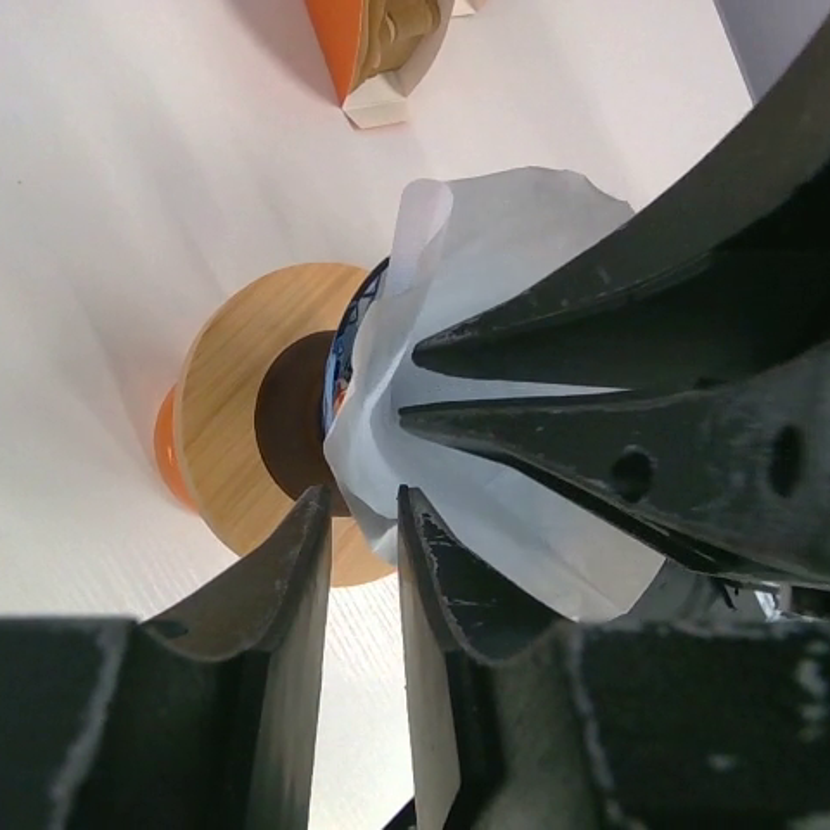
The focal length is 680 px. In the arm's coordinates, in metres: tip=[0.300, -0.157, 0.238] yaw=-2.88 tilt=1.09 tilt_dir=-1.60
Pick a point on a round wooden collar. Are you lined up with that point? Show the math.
Round wooden collar: at (298, 301)
Going straight down, the gripper lands at: (362, 500)
Error right in the picture ~ 0.021 m (measured parallel to the ground, though from here the point appears left of the landing spot)
Error up in the picture ~ 0.073 m
Picture right, in the arm's axes = (cos(yaw), sin(yaw)) = (cos(-2.88), sin(-2.88)) = (-0.966, -0.259)
Picture up, in the arm's axes = (-sin(yaw), cos(yaw)) = (0.259, -0.966)
Move = error right * picture right + error up * picture up = 0.021 * (-0.966, -0.259) + 0.073 * (0.259, -0.966) = (-0.001, -0.076) m
Target = tip + move = (0.300, -0.157) + (-0.001, -0.076) = (0.299, -0.233) m
Distance to move = sqrt((-0.001)**2 + (-0.076)**2) = 0.076 m
Lined up (within 0.02 m)? 0.076 >= 0.02, so no
